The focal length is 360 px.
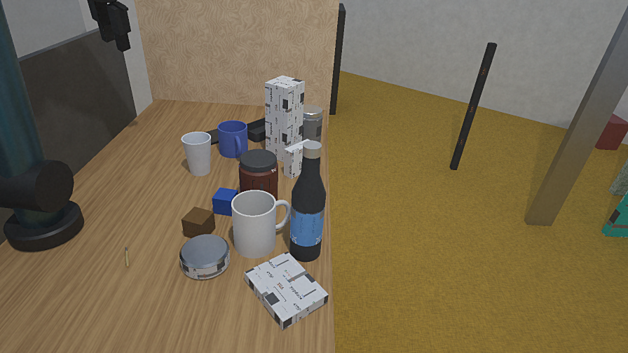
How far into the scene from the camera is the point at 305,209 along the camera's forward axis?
610 millimetres

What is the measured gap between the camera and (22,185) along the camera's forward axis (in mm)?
597

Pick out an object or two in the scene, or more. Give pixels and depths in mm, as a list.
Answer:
- mug (257, 227): 638 mm
- box (283, 113): 902 mm
- can (205, 256): 625 mm
- jar (312, 122): 1023 mm

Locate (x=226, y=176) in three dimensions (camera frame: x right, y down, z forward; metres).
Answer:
(-0.216, 0.001, 0.900)

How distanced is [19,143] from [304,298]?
52.1 centimetres

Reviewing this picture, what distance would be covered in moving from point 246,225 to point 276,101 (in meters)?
0.378

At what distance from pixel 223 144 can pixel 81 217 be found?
368mm

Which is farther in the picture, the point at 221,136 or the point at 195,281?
the point at 221,136

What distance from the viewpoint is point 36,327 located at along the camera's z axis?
53.4 centimetres

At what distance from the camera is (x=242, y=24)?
1150mm

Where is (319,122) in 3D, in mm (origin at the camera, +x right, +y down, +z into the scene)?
(17, -155, 1037)

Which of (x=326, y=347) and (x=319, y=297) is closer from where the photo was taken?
(x=326, y=347)

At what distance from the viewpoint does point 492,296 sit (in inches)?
64.38

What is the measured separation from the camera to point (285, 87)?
86.4 centimetres

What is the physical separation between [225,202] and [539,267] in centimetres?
172.6

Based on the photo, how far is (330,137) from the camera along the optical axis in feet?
9.441

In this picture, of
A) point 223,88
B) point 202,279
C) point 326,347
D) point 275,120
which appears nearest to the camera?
point 326,347

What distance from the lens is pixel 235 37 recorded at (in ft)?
3.847
